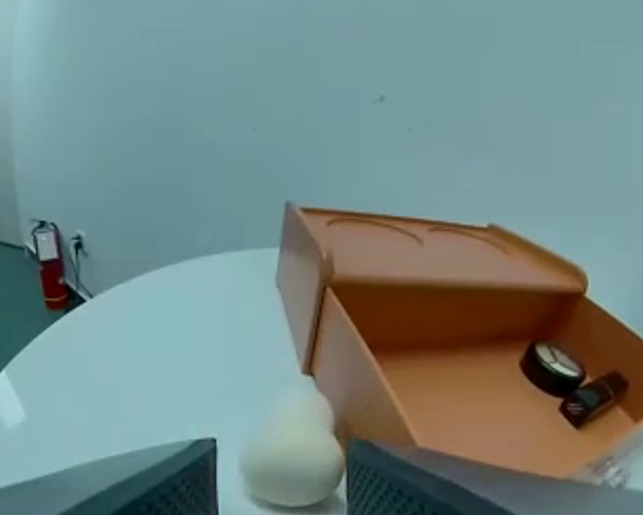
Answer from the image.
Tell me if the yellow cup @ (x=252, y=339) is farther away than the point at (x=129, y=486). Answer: Yellow cup not found.
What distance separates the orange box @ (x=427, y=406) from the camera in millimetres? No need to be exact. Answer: 172
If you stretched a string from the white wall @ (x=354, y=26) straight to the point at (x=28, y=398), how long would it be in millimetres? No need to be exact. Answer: 608
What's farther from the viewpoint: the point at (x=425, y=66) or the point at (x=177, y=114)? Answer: point at (x=177, y=114)
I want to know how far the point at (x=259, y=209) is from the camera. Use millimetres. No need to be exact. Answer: 634
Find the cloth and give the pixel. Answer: No cloth in this image.
